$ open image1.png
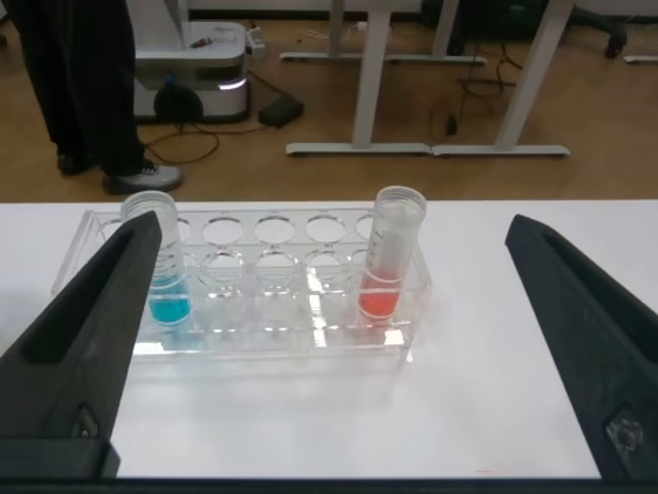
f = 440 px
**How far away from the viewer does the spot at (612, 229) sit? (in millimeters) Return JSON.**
{"answer_mm": 456}

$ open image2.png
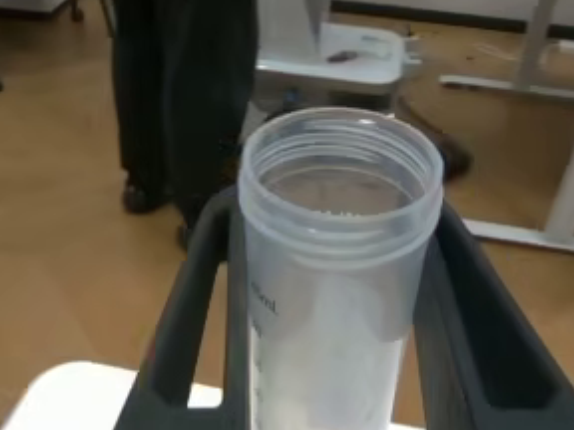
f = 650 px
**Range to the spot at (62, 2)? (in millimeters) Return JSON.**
{"answer_mm": 2948}

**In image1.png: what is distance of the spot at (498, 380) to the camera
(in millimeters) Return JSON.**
{"answer_mm": 323}

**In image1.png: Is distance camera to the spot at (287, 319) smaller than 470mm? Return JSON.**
{"answer": true}

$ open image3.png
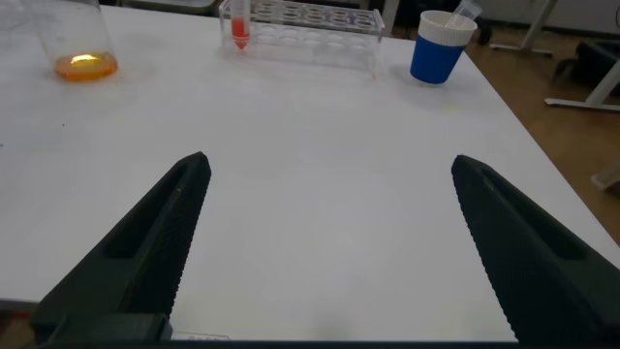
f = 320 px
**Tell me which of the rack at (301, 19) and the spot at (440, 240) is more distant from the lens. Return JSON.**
{"answer": "rack at (301, 19)"}

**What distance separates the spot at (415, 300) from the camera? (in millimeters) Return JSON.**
{"answer_mm": 240}

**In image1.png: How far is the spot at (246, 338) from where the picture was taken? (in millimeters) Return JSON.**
{"answer_mm": 328}

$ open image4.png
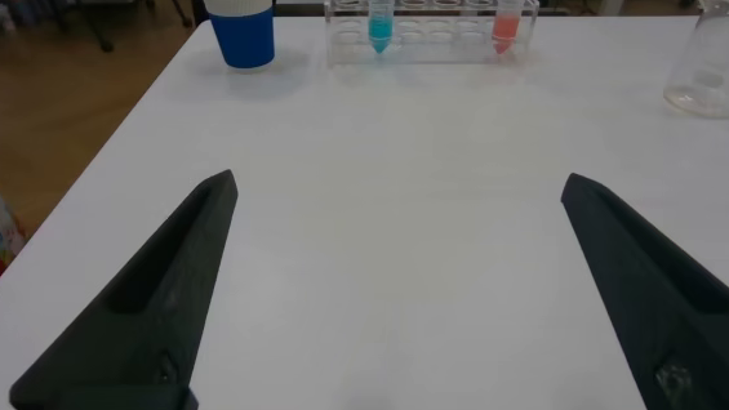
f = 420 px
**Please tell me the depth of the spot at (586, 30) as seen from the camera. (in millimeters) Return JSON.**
{"answer_mm": 580}

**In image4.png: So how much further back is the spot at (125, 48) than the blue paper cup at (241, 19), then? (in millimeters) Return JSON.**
{"answer_mm": 1839}

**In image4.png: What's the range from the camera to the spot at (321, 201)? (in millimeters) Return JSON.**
{"answer_mm": 328}

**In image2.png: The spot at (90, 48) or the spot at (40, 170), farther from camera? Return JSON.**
{"answer": "spot at (90, 48)"}

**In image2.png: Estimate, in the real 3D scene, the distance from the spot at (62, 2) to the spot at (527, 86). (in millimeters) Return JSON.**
{"answer_mm": 2050}

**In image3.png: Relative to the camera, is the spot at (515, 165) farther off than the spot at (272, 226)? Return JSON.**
{"answer": true}

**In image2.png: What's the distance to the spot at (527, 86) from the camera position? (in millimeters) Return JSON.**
{"answer_mm": 2442}

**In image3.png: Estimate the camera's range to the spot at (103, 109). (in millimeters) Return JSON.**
{"answer_mm": 371}

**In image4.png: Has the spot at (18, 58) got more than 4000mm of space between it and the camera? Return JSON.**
{"answer": false}

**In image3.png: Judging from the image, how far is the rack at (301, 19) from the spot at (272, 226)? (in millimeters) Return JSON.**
{"answer_mm": 346}

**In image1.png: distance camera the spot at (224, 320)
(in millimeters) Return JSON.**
{"answer_mm": 328}

